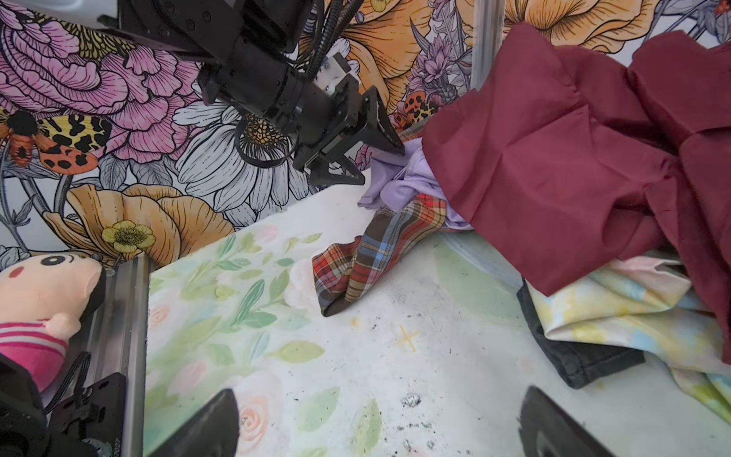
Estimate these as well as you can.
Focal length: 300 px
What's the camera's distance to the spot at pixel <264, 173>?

543 millimetres.

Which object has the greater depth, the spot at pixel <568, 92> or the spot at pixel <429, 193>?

The spot at pixel <429, 193>.

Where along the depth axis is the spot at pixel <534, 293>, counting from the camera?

240 millimetres.

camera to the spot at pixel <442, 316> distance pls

331 millimetres.

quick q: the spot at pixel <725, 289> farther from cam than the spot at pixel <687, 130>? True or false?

False.

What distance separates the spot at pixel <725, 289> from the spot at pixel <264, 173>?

563 millimetres.

